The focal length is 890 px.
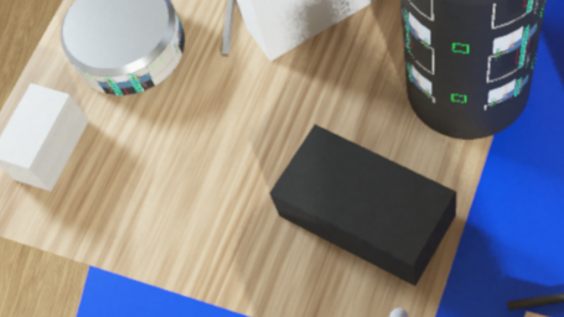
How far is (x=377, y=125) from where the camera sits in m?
0.626

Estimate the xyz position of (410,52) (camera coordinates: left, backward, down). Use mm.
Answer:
(-81, -559, -67)

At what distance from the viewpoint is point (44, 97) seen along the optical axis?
63.6 centimetres

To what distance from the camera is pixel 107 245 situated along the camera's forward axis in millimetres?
619

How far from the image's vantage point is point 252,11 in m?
0.618

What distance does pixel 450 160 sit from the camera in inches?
23.82

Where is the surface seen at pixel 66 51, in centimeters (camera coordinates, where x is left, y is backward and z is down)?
(15.3, -65.6, -7.6)

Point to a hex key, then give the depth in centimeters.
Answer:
(228, 9), 68.5 centimeters

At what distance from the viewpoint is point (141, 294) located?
59.9cm

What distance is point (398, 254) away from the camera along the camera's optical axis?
1.767ft

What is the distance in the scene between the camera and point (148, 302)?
59.5cm
